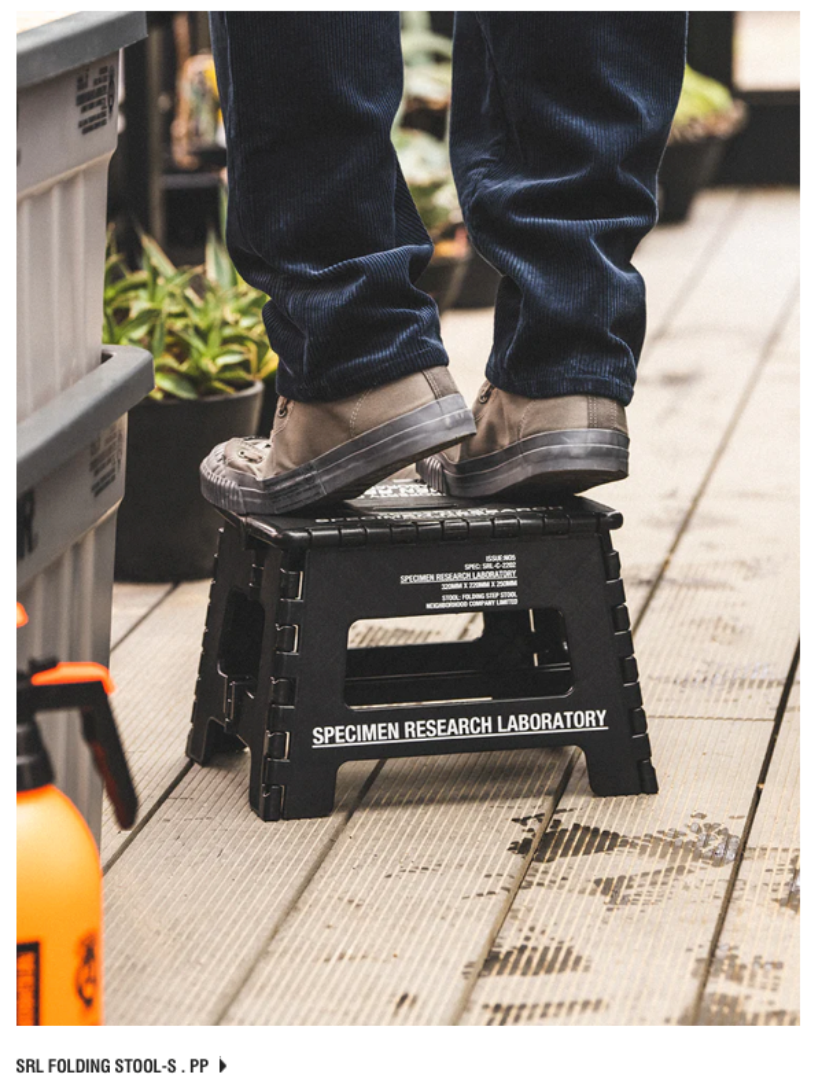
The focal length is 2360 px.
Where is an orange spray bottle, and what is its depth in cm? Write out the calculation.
Location: (62, 849)
Opposite edges: (21, 610), (54, 1022)
Span in pixels = sqrt((54 - 21)^2 + (1022 - 610)^2) = 413 px
Actual span: about 26.4 cm
Distance = focal length * actual span / span in pixels = 2360 * 26.4 / 413 = 150.9 cm
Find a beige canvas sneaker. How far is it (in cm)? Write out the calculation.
Location: (335, 446)
Opposite edges: (203, 493), (464, 403)
Span in pixels = sqrt((464 - 203)^2 + (493 - 403)^2) = 276 px
Actual span: about 22.0 cm
Distance = focal length * actual span / span in pixels = 2360 * 22.0 / 276 = 188.1 cm
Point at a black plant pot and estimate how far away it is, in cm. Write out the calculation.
Location: (174, 485)
Opposite edges: (143, 581), (203, 398)
Span in pixels = sqrt((203 - 143)^2 + (581 - 398)^2) = 193 px
Actual span: about 20.2 cm
Distance = focal length * actual span / span in pixels = 2360 * 20.2 / 193 = 247.0 cm
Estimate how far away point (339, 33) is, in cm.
179.0
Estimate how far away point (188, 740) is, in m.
2.066
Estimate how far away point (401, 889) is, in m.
1.807
